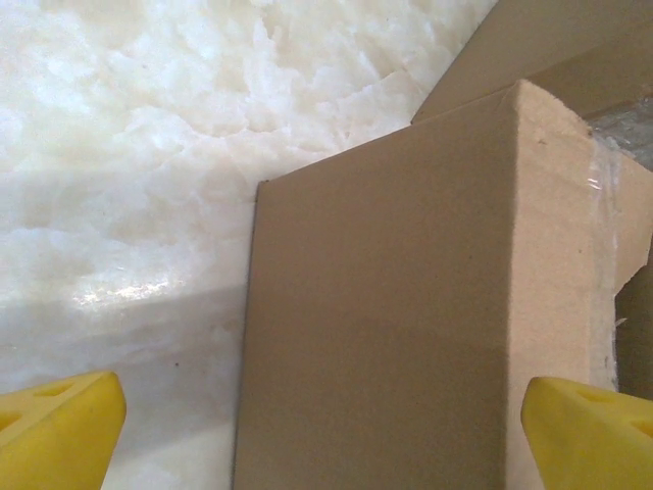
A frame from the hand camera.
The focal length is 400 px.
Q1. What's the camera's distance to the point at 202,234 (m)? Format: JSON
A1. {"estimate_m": 0.228}

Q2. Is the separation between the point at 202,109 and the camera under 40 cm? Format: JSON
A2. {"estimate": true}

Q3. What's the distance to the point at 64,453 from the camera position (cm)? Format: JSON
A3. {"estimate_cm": 7.4}

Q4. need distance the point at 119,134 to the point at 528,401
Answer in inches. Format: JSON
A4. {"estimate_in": 8.4}

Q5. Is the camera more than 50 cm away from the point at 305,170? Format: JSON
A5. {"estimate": false}

